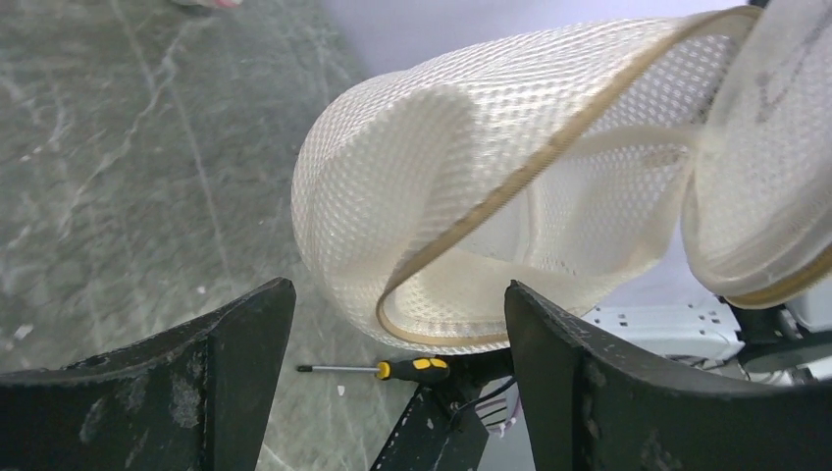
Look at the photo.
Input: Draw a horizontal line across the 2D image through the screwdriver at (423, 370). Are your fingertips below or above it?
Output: The fingertips appear above the screwdriver at (423, 370) in the 2D image.
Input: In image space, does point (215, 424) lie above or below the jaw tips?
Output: Point (215, 424) appears below the jaw tips in the photo.
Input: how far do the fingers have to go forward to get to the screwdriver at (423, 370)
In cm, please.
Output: Roughly 10.4 centimeters.
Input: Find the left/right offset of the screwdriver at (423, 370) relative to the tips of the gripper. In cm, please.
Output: Should be 1.4 centimeters right.
